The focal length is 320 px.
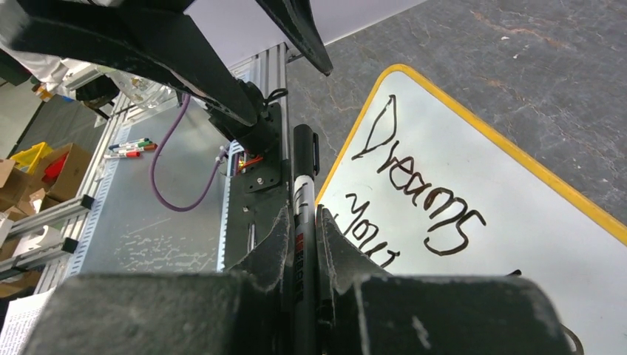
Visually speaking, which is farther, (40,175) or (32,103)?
(32,103)

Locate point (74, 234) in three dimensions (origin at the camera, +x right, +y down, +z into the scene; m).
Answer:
(-0.530, 0.123, 0.706)

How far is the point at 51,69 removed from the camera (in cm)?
129.9

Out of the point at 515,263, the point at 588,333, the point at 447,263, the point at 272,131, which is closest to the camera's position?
the point at 588,333

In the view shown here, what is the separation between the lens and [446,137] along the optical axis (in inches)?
9.00

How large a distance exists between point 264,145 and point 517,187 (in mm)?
427

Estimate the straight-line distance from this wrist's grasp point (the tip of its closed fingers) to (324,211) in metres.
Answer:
0.02

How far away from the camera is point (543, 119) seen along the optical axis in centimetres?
40.4

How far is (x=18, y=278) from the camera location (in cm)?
73.2

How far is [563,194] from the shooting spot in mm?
167

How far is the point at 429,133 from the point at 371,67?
389 millimetres

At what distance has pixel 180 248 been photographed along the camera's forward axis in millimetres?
548

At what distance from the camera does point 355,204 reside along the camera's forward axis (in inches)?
12.31

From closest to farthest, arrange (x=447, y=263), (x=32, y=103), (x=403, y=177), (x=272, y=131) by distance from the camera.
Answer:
1. (x=447, y=263)
2. (x=403, y=177)
3. (x=272, y=131)
4. (x=32, y=103)

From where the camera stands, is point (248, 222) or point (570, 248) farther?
point (248, 222)

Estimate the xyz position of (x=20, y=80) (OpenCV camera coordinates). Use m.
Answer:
(-3.709, -1.252, 4.035)

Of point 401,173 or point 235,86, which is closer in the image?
point 235,86

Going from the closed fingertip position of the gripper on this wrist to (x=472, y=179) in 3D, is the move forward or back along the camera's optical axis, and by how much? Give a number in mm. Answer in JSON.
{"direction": "forward", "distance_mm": 61}

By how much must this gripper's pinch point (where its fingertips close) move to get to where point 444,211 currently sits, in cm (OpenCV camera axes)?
(9.6, 0.7, 7.9)

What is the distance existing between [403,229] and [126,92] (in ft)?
2.74

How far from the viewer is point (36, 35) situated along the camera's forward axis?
121 mm

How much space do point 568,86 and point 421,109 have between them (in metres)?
0.30

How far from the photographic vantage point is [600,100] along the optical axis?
386 millimetres

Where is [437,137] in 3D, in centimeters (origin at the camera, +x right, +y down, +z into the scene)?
(9.3, -3.1, 23.6)

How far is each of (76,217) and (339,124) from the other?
2.142ft

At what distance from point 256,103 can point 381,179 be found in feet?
0.93

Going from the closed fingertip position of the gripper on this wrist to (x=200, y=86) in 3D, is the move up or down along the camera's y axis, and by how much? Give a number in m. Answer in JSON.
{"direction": "up", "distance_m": 0.067}
